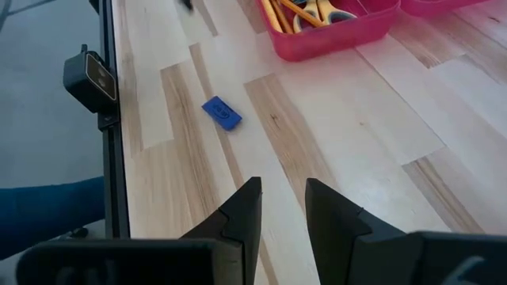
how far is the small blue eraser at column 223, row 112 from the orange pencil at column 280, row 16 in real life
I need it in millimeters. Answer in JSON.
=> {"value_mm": 145}
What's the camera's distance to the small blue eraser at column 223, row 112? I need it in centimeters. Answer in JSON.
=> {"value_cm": 26.1}
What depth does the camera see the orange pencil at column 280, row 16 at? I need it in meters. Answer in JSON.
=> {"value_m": 0.308}
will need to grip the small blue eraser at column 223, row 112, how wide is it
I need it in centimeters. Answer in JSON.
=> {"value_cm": 2.1}
